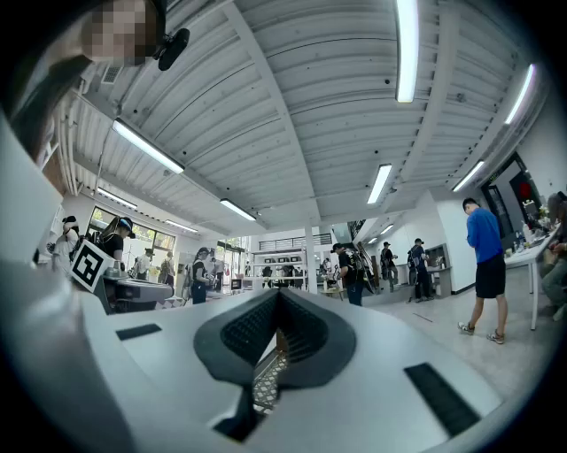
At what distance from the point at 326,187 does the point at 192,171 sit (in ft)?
8.999

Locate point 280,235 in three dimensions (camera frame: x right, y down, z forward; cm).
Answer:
(-6.6, 48.1, 526.9)

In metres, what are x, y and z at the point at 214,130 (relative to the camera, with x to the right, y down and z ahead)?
(-0.929, -1.292, 1.512)

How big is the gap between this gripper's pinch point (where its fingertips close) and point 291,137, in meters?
1.840

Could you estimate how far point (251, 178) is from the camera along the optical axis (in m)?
2.518

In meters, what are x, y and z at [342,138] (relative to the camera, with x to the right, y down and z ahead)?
(0.890, -1.260, 1.675)

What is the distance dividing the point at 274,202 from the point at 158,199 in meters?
3.284

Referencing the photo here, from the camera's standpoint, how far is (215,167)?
2172mm

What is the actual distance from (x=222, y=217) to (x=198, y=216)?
838mm

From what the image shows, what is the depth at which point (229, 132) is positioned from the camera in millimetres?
1567

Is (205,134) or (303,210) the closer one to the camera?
(205,134)

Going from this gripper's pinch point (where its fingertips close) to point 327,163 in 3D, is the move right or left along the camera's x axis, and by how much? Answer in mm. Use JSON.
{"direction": "right", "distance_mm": 803}

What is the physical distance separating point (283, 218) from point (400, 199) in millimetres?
3619

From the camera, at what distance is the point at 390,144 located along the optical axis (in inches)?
64.00

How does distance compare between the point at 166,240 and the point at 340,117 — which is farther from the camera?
the point at 166,240

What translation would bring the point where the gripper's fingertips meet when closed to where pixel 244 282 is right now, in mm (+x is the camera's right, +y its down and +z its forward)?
(-890, 1345, 2836)

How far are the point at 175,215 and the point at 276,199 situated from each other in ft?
10.339

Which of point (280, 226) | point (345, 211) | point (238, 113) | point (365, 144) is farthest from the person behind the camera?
point (280, 226)

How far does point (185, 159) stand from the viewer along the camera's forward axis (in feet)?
6.225

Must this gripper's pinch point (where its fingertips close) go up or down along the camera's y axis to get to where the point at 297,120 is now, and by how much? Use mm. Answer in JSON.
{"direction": "up", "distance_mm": 1382}

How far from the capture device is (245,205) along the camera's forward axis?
11.546 feet

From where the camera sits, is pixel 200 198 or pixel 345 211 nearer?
pixel 200 198

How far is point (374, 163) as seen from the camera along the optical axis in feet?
6.754

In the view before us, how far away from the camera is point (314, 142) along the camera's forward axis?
5.872 ft

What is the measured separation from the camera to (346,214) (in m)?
3.999

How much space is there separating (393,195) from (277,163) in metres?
2.904

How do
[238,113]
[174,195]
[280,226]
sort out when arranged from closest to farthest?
[238,113] → [174,195] → [280,226]
